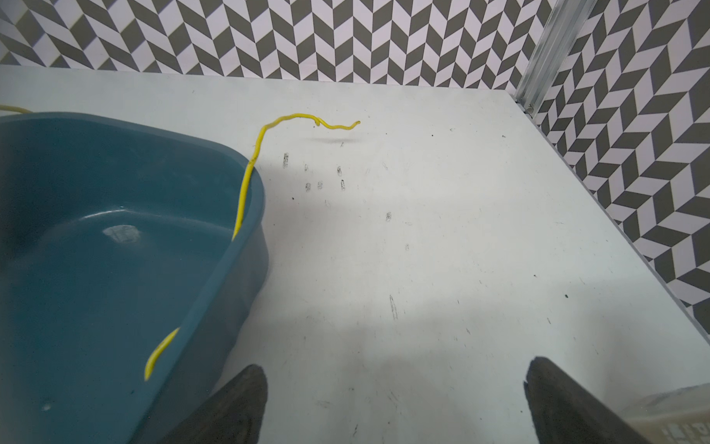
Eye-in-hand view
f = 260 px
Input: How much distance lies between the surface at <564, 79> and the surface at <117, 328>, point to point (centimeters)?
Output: Approximately 60.0 cm.
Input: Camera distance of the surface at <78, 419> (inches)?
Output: Looks like 5.8 in.
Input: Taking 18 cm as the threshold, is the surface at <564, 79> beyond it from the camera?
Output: Yes
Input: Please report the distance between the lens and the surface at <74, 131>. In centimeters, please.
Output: Around 19.6 cm.
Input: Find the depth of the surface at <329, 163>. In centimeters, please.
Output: I'd estimate 29.9 cm.
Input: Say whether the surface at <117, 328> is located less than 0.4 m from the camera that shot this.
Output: Yes
